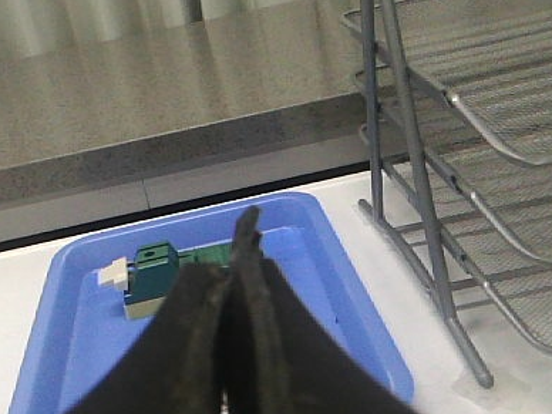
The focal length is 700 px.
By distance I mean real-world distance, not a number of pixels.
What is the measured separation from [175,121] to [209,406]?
68.6 centimetres

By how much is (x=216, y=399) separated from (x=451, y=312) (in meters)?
0.437

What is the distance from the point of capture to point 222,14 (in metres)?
1.236

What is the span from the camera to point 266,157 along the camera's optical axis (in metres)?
0.763

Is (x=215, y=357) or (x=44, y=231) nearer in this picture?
(x=215, y=357)

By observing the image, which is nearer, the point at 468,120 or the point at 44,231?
the point at 468,120

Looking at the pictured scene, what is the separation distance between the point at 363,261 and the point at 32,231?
14.27 inches

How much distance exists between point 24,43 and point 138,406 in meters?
1.218

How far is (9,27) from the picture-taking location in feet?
3.844

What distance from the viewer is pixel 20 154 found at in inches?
29.23

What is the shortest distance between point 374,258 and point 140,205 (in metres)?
0.275

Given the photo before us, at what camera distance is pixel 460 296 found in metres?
0.554

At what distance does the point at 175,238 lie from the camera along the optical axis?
0.676m

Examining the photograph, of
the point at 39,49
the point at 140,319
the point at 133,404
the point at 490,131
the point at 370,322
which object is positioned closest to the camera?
the point at 133,404

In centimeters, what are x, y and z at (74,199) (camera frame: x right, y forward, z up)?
(-21.7, 74.1, 0.7)

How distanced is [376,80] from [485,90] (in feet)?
0.294

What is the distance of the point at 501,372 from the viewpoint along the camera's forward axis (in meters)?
0.485

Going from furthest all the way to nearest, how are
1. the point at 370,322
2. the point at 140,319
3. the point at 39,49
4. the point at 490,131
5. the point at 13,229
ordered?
the point at 39,49 > the point at 13,229 > the point at 140,319 > the point at 370,322 > the point at 490,131

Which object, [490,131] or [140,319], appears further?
[140,319]

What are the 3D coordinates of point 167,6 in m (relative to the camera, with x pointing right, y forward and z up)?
(-0.192, 1.203, 0.355)

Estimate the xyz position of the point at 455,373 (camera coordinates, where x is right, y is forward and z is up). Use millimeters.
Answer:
(119, 490, -110)

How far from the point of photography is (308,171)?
78.1 centimetres

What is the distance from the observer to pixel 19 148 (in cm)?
75.7
